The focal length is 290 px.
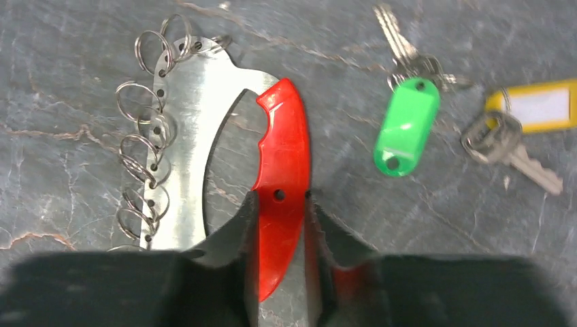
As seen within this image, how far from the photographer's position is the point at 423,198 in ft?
0.489

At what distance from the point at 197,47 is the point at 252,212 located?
0.098m

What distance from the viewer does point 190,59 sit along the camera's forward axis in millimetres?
156

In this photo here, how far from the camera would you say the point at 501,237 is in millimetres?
147

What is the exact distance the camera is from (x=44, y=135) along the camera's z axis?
0.552 ft

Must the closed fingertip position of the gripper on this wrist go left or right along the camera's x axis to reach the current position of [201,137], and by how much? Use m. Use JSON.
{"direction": "left", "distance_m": 0.045}

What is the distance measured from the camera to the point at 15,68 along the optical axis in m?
0.167

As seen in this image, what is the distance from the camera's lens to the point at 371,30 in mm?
145

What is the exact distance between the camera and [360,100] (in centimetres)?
14.9

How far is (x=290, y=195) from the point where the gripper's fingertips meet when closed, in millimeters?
5

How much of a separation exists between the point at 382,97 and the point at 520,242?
0.100 m

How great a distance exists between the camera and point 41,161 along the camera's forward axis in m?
0.170

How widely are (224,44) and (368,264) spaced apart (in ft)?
0.481

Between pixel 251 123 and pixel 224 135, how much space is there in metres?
0.016

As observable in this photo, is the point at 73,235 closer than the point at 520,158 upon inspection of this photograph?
No

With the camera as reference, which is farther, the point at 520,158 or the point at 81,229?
the point at 81,229

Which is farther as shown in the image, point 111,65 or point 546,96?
point 111,65

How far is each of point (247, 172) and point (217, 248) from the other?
8.2 cm

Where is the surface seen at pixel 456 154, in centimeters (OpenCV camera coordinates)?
(8.4, -0.5, 14.6)

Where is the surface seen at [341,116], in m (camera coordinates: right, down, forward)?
(0.028, -0.024, 0.150)

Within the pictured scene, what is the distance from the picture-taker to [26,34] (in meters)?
0.165

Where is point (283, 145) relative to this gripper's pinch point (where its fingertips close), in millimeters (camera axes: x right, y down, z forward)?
(0, -26, 1)

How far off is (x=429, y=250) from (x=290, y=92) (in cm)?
10.8

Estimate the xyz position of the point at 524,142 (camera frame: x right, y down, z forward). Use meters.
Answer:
(0.116, -0.011, 0.142)

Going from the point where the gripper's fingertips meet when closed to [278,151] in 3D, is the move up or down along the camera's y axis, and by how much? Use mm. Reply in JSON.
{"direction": "up", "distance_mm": 23}
